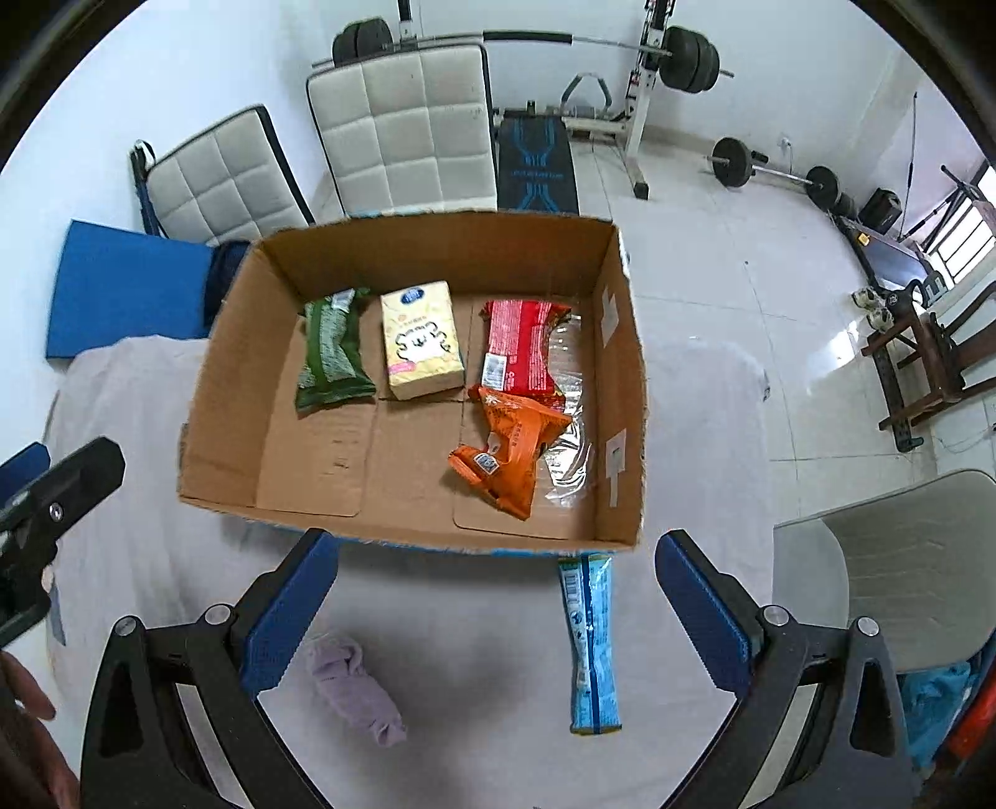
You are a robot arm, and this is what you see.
the green packet @ (x=330, y=358) → the open cardboard box @ (x=225, y=374) length:
0.10 metres
the yellow tissue box @ (x=422, y=340) span across:
0.06 metres
distant one of the orange packet @ (x=511, y=448), the red packet @ (x=517, y=346):
the red packet
depth to the yellow tissue box @ (x=422, y=340):
0.31 metres
proximity winner the green packet @ (x=330, y=358) vs the light blue packet @ (x=592, y=641):
the light blue packet
